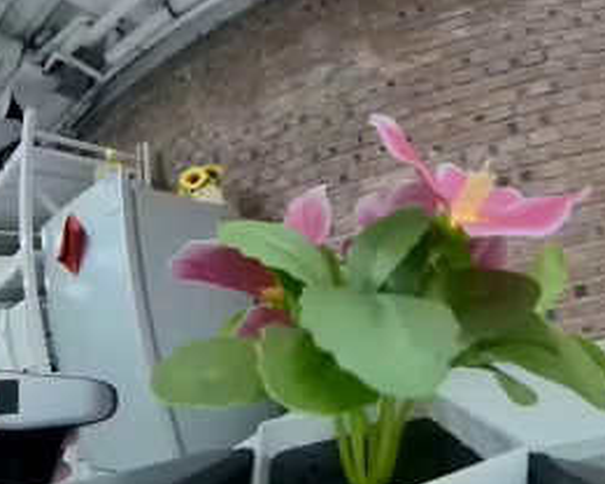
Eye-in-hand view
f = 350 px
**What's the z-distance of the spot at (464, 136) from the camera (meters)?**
That's 1.121 meters.

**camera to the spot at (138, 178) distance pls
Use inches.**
71.4 inches.

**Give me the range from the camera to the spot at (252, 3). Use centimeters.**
About 170.5 centimeters from the camera.

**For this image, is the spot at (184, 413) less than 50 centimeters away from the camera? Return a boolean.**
false

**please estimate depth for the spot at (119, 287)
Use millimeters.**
I'd say 990 millimeters.

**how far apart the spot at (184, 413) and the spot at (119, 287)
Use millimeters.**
401 millimeters or so.

